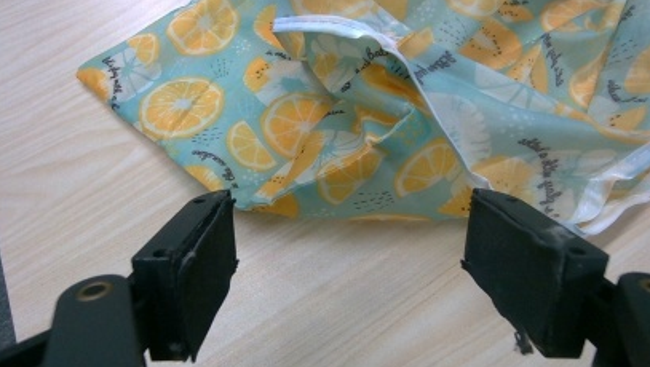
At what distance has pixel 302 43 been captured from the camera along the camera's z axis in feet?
0.551

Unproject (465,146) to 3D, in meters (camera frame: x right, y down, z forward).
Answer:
(0.057, -0.015, 0.140)

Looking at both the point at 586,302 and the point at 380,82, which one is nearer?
the point at 586,302

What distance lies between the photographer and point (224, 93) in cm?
22.2

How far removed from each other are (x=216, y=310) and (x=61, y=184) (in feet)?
0.587

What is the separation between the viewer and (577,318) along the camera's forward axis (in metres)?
0.066

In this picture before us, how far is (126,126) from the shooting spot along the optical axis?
0.220 metres

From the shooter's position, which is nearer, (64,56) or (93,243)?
(93,243)

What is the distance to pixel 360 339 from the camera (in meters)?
0.156

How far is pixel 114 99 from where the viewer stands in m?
0.226

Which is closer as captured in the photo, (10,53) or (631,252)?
(631,252)

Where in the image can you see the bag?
(369, 114)

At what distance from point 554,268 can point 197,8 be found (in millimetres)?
271

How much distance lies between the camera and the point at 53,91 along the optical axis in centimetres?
23.7

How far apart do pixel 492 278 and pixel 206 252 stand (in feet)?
0.228

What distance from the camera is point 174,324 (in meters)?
0.069

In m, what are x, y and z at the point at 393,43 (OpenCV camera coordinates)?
(0.027, -0.055, 0.137)

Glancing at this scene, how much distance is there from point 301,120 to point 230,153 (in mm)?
47
